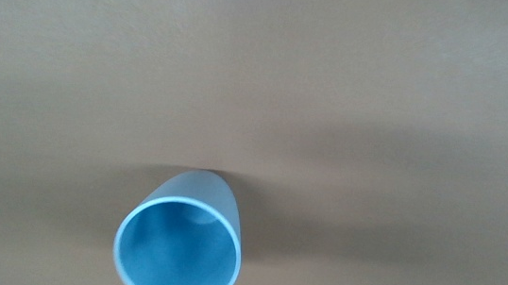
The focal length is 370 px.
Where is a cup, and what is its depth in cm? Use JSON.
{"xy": [180, 247], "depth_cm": 29.6}
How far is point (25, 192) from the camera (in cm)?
31.9
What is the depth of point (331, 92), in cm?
29.9
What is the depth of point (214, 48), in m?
0.287
